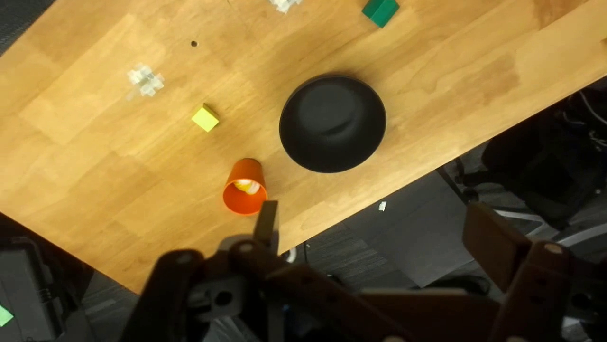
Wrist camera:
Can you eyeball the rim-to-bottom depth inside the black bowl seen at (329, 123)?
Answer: 0.055 m
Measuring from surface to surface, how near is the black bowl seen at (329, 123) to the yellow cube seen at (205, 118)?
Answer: 0.103 m
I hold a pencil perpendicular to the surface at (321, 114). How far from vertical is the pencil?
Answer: 1°
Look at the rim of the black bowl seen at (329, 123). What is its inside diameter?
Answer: 0.156 m
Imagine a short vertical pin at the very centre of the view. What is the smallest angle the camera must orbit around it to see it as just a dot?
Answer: 34°
